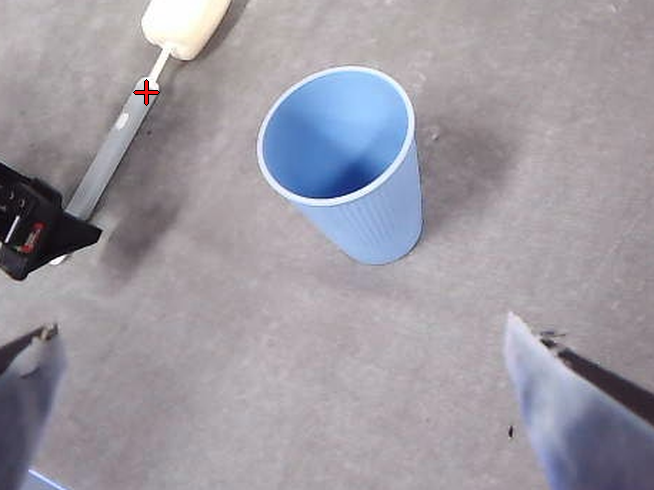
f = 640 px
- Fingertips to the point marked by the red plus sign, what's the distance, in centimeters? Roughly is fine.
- 43 cm.
